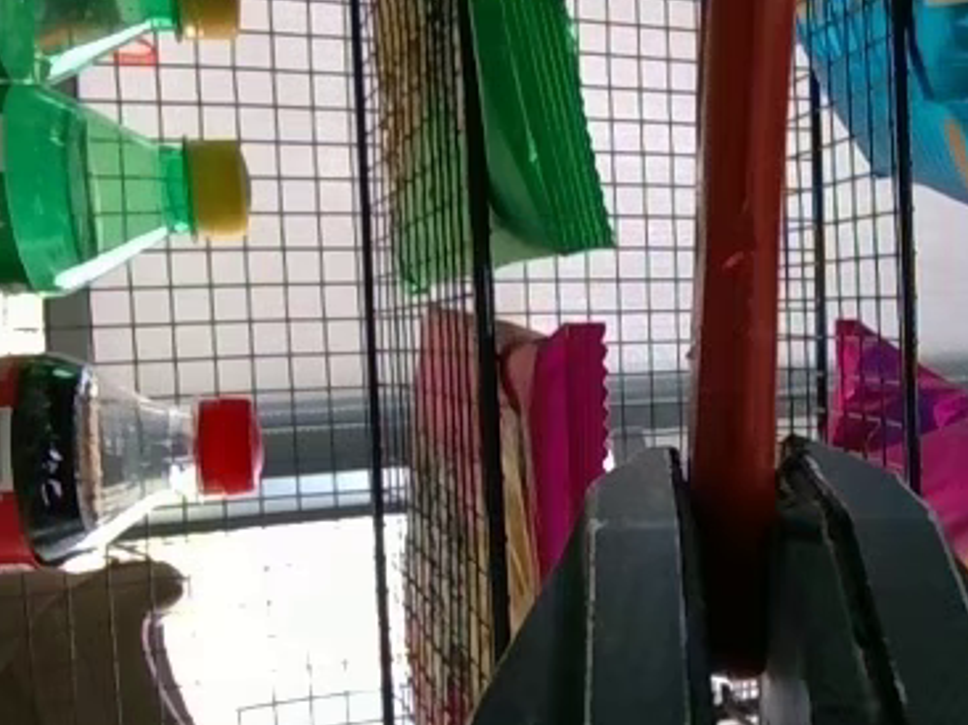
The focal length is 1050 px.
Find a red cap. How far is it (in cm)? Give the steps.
Location: (231, 437)
Edge pixels: (230, 398), (230, 493)
Apparent size = 493 - 398 = 95 px
Actual size ≈ 2.8 cm
Depth = focal length · actual size / apparent size = 1050 · 2.8 / 95 = 30.9 cm
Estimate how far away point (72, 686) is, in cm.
36.9
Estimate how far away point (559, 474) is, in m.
0.198
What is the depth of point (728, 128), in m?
0.083
